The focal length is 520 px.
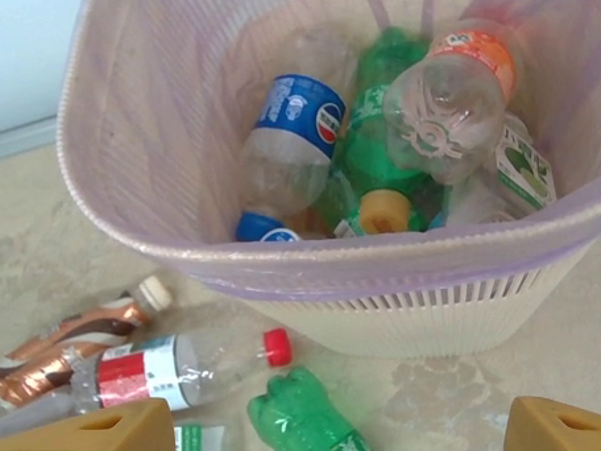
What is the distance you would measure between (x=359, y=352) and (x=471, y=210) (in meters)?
0.18

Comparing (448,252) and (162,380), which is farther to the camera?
(162,380)

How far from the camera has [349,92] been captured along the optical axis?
14.51 inches

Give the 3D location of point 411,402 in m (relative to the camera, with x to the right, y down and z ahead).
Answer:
(0.091, 0.145, 0.417)

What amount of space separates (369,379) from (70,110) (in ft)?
1.04

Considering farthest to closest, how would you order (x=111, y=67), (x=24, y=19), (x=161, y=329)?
(x=24, y=19) → (x=161, y=329) → (x=111, y=67)

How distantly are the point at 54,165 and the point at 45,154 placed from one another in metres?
0.03

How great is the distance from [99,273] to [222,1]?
12.90 inches

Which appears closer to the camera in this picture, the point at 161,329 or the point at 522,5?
the point at 522,5

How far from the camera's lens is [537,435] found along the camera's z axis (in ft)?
0.26

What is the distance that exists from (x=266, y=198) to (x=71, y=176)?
15.8cm

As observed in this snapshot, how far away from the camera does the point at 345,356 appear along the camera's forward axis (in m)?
0.45

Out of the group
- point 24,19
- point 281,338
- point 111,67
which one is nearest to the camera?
point 111,67

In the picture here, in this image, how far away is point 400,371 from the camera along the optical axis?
1.410ft

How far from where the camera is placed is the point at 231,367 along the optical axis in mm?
464

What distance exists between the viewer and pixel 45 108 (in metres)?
0.74

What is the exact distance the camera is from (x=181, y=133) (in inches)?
11.83

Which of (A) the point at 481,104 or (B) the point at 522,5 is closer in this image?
(A) the point at 481,104

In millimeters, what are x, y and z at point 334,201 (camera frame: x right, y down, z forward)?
(24, -17, 371)

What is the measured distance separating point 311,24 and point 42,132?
43.3 centimetres

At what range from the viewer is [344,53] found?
0.38 meters

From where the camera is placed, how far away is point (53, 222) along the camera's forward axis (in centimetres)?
59.7

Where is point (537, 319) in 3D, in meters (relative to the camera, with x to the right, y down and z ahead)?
(0.197, 0.078, 0.416)
